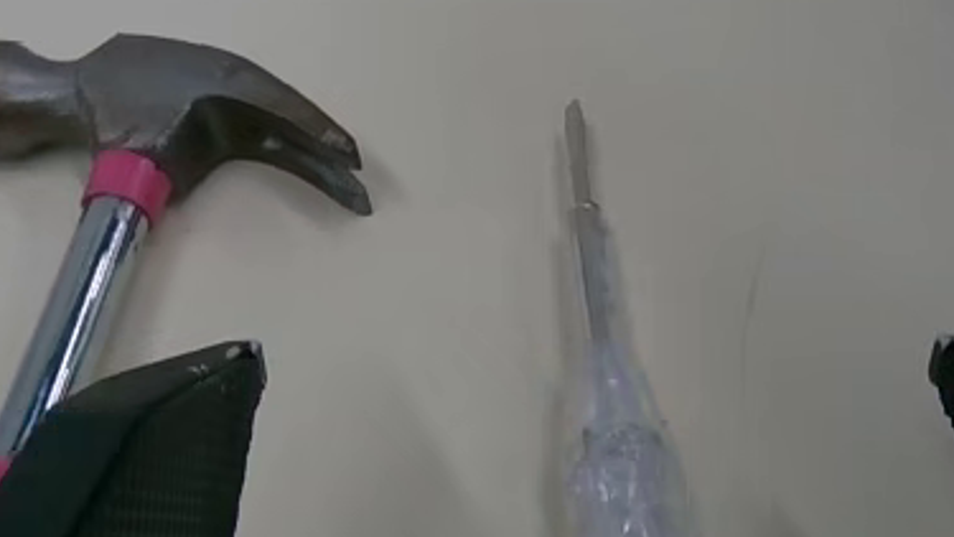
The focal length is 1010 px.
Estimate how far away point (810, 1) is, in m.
0.178
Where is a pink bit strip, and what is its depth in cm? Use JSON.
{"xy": [123, 174], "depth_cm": 15.3}
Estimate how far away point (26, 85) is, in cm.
16.2
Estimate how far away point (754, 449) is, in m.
0.129
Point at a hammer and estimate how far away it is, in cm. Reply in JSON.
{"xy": [161, 108], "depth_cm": 15.7}
